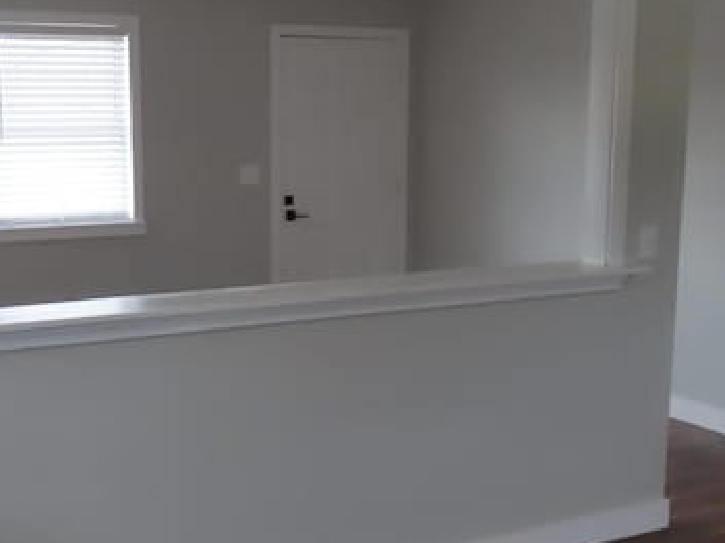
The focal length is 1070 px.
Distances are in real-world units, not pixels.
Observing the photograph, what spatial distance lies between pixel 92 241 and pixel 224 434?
2443 millimetres

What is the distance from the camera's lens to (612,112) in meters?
3.62

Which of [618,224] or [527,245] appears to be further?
[527,245]

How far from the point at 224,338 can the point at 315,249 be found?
2903 millimetres

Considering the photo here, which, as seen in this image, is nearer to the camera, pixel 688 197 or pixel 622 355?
pixel 622 355

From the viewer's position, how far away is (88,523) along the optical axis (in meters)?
2.91

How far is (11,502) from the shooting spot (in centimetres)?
280

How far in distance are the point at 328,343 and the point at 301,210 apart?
8.78 feet

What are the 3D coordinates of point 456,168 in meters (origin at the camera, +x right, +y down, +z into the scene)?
(0.51, -0.56, 5.86)

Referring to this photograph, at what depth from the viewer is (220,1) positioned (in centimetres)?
543

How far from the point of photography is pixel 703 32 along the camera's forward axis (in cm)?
503

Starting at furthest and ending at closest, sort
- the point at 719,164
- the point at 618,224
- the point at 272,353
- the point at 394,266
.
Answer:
the point at 394,266 → the point at 719,164 → the point at 618,224 → the point at 272,353

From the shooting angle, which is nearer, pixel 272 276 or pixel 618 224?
pixel 618 224

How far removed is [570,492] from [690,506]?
2.36 feet

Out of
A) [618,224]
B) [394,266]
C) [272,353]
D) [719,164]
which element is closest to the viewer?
[272,353]

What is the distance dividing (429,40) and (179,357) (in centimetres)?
352

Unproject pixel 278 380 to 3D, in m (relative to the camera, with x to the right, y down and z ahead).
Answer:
(-0.25, 0.32, 3.16)

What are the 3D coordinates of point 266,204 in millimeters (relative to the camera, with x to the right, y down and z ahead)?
(-519, -361, 5724)

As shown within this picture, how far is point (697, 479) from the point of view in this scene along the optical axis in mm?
4521

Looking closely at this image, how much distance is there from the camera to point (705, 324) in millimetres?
5167

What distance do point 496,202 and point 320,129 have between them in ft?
3.40

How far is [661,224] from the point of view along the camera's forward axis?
3825 mm

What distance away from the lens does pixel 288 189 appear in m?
5.78
